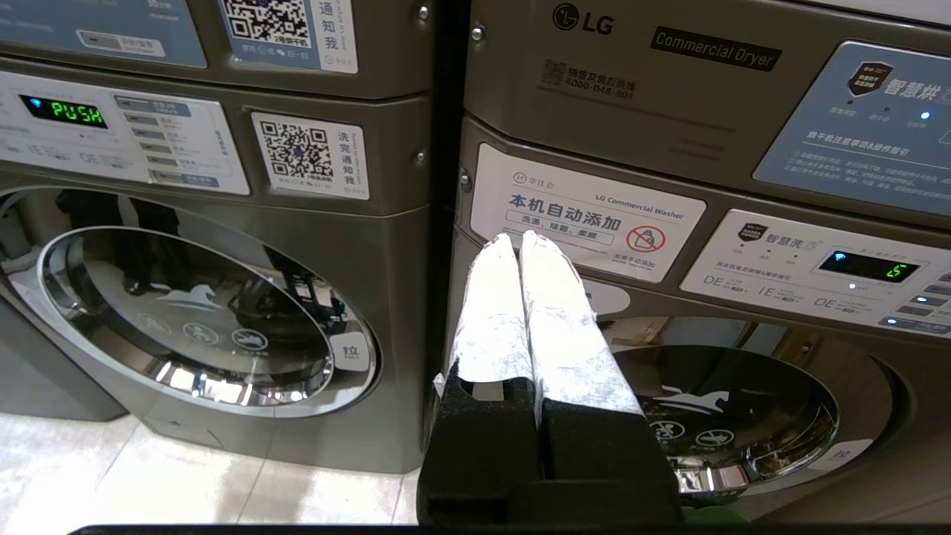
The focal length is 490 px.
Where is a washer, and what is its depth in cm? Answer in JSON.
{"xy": [219, 203], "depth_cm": 50.0}
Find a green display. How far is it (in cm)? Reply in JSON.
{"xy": [54, 110], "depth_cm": 42.9}
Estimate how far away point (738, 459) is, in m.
0.762
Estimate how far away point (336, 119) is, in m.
0.417
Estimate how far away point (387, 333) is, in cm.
68.0
